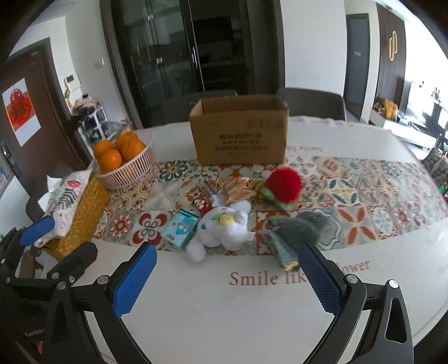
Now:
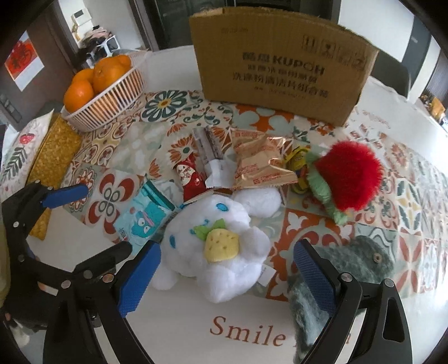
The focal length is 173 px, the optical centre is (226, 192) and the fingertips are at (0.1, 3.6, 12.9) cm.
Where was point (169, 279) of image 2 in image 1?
[202, 252]
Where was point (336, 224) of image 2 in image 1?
[286, 212]
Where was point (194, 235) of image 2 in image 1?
[214, 219]
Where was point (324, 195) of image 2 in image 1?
[269, 194]
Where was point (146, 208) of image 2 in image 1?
[183, 220]
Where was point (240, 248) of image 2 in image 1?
[235, 218]
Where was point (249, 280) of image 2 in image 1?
[243, 231]
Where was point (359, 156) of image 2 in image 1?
[282, 173]
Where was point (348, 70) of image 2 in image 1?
[274, 130]
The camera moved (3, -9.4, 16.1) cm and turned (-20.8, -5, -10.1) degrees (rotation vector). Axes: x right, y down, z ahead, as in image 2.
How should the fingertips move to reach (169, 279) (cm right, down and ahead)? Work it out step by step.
Match in image 1: (202, 252)
Lens distortion: too large to triangulate
Depth ≈ 14.6 cm
Right of the camera ≈ -5.5 cm
Down from the camera ≈ 8.3 cm
From the fingertips = (right, down, depth) - fingertips = (-5.5, 8.3, 14.6) - (0.1, 3.6, 12.9) = (-5.6, 4.7, 1.7) cm
Between the fingers? no
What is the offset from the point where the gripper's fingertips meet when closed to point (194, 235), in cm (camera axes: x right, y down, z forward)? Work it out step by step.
Match in image 1: (214, 219)
Lens distortion: small
Without the rotation = (214, 219) rotated by (20.8, 5, 10.1) degrees = (230, 155)
Parallax in y = 155 - 235 = -80 px
Pixels from centre = 155 - 192 = -37 px
Depth = (focal length · move down - pixels from centre · move ahead) / parallax = (173 · (-9.4) - (-37) · 16.1) / (-80) = (-1626.2 - (-595.7)) / (-80) = -1030.5 / (-80) = 12.9 cm
Right of the camera = (x - centre x) · depth / focal length = (194 - 226) · 12.9 / 173 = -2.4 cm
Down from the camera = (y - centre y) · depth / focal length = (235 - 192) · 12.9 / 173 = 3.2 cm
From the fingertips = (right, down, depth) - fingertips = (-2.4, 3.2, 12.9) - (0.1, 3.6, 12.9) = (-2.5, -0.4, 0.0) cm
Between the fingers? maybe
